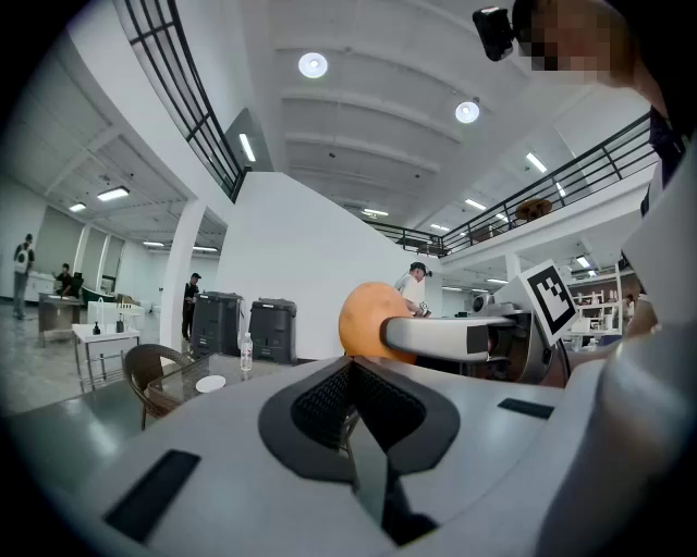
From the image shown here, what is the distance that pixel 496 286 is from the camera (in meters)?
5.688

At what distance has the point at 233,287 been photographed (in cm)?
243.4

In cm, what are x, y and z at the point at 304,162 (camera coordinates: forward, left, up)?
(516.1, 164.4, 419.8)

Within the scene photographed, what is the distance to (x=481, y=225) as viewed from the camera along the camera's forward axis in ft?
12.987

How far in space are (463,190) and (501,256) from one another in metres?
2.655

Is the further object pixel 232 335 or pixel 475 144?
pixel 475 144

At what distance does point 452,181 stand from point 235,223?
6511mm

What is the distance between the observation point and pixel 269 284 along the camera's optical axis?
2.557 metres

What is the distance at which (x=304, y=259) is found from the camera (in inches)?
107.31

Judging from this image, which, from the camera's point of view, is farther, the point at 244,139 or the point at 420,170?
the point at 420,170

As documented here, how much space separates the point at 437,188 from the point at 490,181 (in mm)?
2119

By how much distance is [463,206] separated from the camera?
5874 millimetres

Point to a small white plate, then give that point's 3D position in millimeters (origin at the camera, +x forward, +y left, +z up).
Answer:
[210,382], at (543, 637, -482)

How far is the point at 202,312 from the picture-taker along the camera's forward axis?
5.352ft

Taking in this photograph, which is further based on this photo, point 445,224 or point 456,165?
point 445,224

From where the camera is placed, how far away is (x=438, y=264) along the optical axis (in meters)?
5.095

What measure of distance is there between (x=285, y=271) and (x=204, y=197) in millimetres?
1707

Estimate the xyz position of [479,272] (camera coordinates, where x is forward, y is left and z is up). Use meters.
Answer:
(5.059, -4.711, 0.188)
